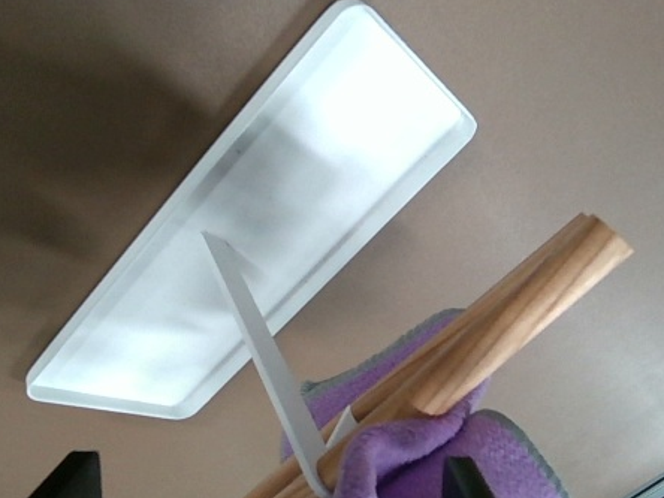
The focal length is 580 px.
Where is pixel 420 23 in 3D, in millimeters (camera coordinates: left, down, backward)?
(-37, -93, -244)

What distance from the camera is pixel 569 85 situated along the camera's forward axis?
12.27 inches

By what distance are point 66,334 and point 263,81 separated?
0.493ft

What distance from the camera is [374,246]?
331 mm

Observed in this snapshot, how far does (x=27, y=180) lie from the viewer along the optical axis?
21.4cm

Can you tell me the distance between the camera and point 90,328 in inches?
10.69

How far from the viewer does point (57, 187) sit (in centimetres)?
22.1

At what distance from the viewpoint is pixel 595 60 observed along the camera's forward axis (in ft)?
1.006

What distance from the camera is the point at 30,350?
270mm

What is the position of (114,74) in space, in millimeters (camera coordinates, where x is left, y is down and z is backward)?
(77, -61, -202)

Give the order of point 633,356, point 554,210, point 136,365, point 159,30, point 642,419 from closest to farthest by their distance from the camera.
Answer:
point 159,30 → point 136,365 → point 554,210 → point 633,356 → point 642,419

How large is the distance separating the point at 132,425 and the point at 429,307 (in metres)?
0.211

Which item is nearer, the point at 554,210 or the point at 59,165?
the point at 59,165

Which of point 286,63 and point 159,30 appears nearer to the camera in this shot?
point 159,30

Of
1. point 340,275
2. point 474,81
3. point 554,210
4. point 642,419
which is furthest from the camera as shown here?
point 642,419

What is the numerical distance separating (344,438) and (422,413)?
0.031 m

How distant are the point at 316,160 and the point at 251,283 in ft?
0.254

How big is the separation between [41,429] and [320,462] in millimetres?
200

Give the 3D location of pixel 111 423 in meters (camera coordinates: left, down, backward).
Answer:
(0.132, 0.104, -0.337)

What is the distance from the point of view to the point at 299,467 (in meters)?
0.204

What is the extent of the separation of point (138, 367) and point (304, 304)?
3.82 inches

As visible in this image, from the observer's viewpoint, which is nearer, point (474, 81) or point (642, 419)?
point (474, 81)

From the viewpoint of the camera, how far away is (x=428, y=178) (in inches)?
11.65
